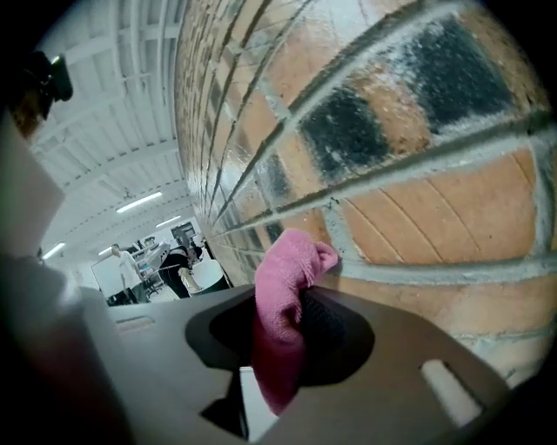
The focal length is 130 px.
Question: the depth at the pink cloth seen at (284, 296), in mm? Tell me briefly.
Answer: In this image, the depth of the pink cloth seen at (284, 296) is roughly 80 mm.

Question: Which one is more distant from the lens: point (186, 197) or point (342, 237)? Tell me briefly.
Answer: As for point (186, 197) and point (342, 237), the farther away is point (186, 197).

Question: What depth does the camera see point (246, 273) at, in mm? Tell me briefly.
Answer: The estimated depth of point (246, 273) from the camera is 445 mm.

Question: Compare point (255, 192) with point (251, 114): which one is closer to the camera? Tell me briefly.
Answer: Comparing how far point (255, 192) and point (251, 114) are from the camera, the nearer is point (251, 114).

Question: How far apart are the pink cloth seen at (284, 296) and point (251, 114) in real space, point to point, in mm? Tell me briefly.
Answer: The pink cloth seen at (284, 296) and point (251, 114) are 161 mm apart.

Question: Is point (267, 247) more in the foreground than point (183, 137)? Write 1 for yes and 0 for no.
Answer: 1

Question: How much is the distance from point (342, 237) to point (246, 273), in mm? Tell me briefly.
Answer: From point (342, 237) to point (246, 273) it is 429 mm.

